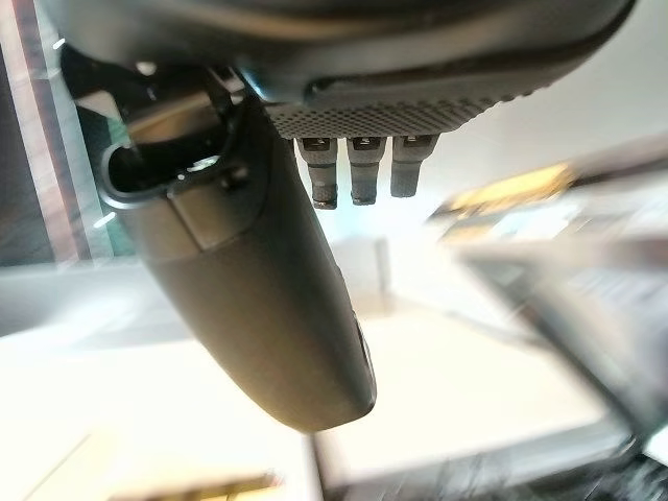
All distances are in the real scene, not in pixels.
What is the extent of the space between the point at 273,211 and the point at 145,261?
0.095 ft

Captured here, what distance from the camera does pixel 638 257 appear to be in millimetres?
243

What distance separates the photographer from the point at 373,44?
4.7cm

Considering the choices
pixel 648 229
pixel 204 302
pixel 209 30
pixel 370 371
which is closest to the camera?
pixel 209 30

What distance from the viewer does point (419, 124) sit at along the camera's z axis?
0.258ft

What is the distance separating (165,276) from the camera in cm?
6.7

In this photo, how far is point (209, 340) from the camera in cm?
8.0

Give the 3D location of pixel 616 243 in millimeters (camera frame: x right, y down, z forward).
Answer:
(224, -15, 251)

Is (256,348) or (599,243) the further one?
(599,243)

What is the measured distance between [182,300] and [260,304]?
0.058 feet

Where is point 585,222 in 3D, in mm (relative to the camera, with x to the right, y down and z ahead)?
(218, -35, 274)

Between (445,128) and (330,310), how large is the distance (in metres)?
0.056

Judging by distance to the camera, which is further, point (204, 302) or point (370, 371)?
point (370, 371)

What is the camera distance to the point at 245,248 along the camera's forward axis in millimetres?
63

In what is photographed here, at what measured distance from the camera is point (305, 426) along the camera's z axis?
0.105 meters

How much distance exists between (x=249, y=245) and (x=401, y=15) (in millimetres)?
45

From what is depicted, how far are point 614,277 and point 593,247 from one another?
0.106 ft

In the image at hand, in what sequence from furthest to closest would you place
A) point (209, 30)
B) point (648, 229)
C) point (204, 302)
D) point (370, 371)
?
point (648, 229) > point (370, 371) > point (204, 302) > point (209, 30)

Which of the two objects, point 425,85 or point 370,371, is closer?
point 425,85

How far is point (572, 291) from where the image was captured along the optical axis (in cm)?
33.5

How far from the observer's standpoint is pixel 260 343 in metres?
0.078

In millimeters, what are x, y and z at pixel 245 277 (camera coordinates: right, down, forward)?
(-18, 3, 66)

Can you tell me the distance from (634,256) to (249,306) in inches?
12.08
